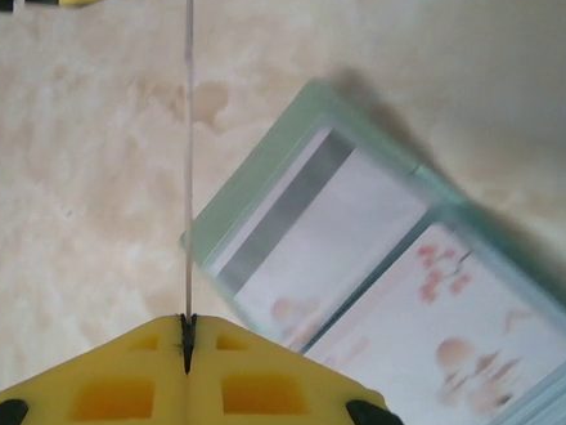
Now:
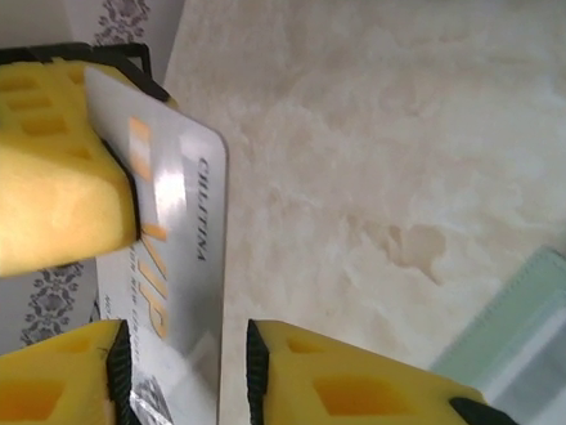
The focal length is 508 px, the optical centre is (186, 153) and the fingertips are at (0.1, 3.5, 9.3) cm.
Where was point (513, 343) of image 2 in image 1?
[281, 167]
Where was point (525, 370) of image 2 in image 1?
[289, 186]
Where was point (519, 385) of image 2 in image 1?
[283, 200]
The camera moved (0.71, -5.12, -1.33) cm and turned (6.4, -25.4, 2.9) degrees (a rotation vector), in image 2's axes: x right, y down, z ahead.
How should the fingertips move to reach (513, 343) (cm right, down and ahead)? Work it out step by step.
Same point in image 1: (281, 167)
Lens distortion: small
Corrected for the turn = (281, 167) rotated by (-6.4, 25.4, -2.9) degrees = (560, 222)
Shift in y = 222 - 343 = -121 px
Pixels from centre = 222 - 153 = 69 px
Depth = (focal length · move down - pixels from centre · move ahead) / shift = (508 · (-5.12) - 69 · (-1.33)) / (-121) = (-2600.96 - (-91.77)) / (-121) = -2509.19 / (-121) = 20.7 cm
Right of the camera ≈ 13.5 cm
Down from the camera ≈ 7.8 cm
From the fingertips = (right, down, depth) - fingertips = (13.5, 7.8, 20.7) - (0.1, 3.5, 9.3) = (13.4, 4.3, 11.4) cm
Would the fingertips close on that exact spot? no
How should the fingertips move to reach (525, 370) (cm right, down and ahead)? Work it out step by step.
Same point in image 1: (289, 186)
Lens distortion: small
Corrected for the turn = (289, 186) rotated by (-6.4, 25.4, -2.9) degrees = (575, 246)
Shift in y = 246 - 370 = -124 px
Pixels from centre = 246 - 153 = 93 px
Depth = (focal length · move down - pixels from centre · move ahead) / shift = (508 · (-5.12) - 93 · (-1.33)) / (-124) = (-2600.96 - (-123.69)) / (-124) = -2477.27 / (-124) = 20.0 cm
Right of the camera ≈ 13.5 cm
Down from the camera ≈ 8.7 cm
From the fingertips = (right, down, depth) - fingertips = (13.5, 8.7, 20.0) - (0.1, 3.5, 9.3) = (13.4, 5.2, 10.7) cm
Would the fingertips close on that exact spot? no
